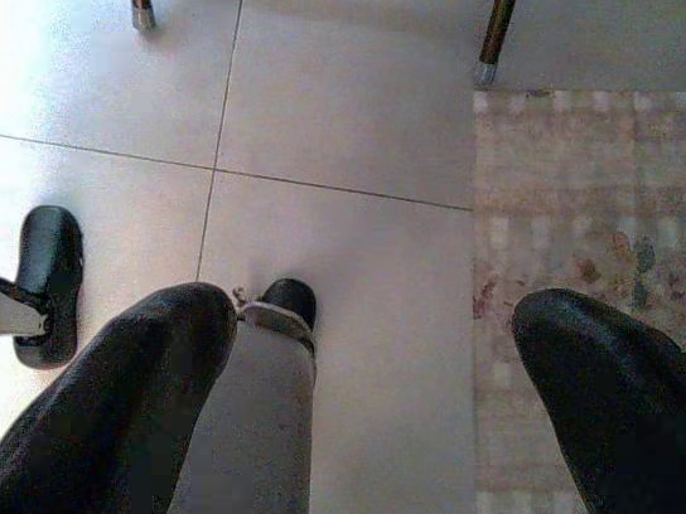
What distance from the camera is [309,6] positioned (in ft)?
1.945

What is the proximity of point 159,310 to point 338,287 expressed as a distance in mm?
542

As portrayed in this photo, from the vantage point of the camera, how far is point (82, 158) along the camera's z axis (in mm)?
598

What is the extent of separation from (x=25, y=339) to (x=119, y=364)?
0.617 metres

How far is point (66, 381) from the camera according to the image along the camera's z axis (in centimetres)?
6.6

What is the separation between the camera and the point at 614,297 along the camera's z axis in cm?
64.0

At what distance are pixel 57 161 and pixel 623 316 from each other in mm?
656

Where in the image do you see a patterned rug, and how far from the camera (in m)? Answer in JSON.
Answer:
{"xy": [597, 202], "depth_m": 0.626}

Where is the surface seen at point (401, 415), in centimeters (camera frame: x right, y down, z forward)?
(7.2, 19.5, 63.6)

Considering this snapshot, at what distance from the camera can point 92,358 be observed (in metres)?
0.069

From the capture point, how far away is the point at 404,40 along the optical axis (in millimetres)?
598

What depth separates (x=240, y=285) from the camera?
2.027 feet

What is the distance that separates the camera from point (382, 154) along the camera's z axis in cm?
61.4

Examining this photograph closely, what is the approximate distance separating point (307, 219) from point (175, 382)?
0.538 meters

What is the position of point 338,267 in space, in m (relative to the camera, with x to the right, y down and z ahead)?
(-0.006, 0.013, 0.618)

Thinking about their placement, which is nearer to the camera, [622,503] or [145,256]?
[622,503]
